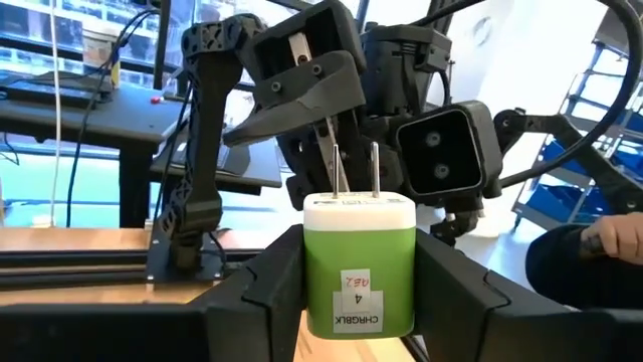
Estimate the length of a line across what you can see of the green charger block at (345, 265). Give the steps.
True size ≈ 2.9 cm
Edge pixels: (306, 265), (413, 265)
Apparent size = 413 - 306 = 107 px
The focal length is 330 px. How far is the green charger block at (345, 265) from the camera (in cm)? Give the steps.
Depth = focal length · true size / apparent size = 330 · 2.9 / 107 = 8.9 cm
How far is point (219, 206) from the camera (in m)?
0.540
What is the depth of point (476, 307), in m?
0.062
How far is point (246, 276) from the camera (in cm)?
7.0
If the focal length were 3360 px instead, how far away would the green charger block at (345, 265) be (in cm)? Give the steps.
Depth = focal length · true size / apparent size = 3360 · 2.9 / 107 = 91.1 cm
